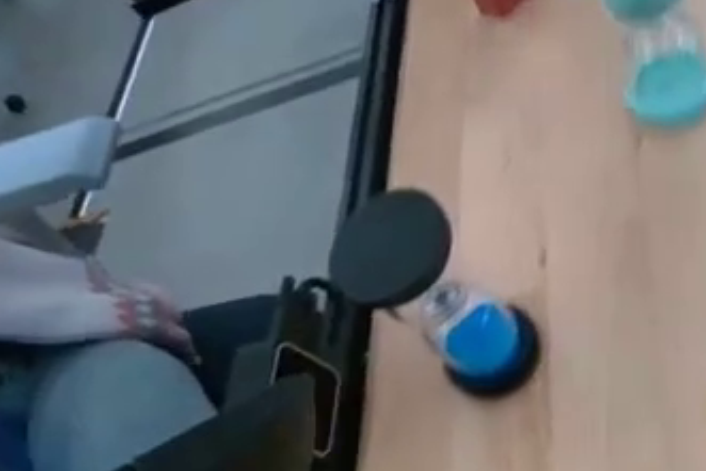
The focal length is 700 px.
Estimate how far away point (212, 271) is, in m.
0.458
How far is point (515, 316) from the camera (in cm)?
31.2
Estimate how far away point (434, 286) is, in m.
0.237
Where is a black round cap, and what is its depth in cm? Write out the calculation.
Location: (391, 246)
Edge pixels: (345, 296), (436, 205)
Span in pixels = sqrt((436 - 345)^2 + (296 - 205)^2) = 129 px
Physical span: about 4.5 cm
Depth = focal length * physical span / span in pixels = 700 * 4.5 / 129 = 24.4 cm
